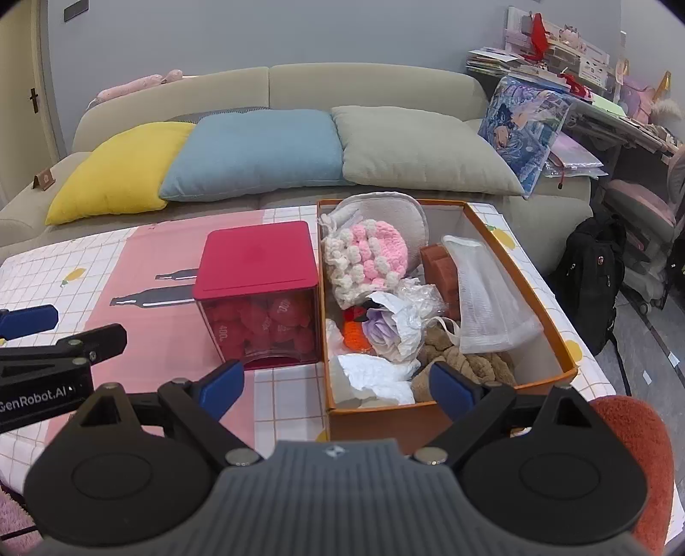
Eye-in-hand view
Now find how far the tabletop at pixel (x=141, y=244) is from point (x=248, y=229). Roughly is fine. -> 348 millimetres.
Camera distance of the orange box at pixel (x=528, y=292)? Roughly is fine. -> 298 millimetres.
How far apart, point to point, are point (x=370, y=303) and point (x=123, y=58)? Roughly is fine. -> 1713 millimetres.
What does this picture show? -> It shows a gripper's view of a table with a red-lidded container and an open box full of assorted items, in front of a sofa with cushions.
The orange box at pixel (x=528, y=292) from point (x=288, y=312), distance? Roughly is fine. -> 252 millimetres.
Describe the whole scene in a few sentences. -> A black gripper with blue pads reaches over a table covered with a white grid-patterned cloth and a pink panel. On the table are a red-lidded container and an open box holding mixed items, including a pink and white fluffy item, crumpled white material and brown cloth. Behind the table is a pale sofa with yellow, blue and light grey cushions, and to the right are a cluttered desk, a chair and a black backpack.
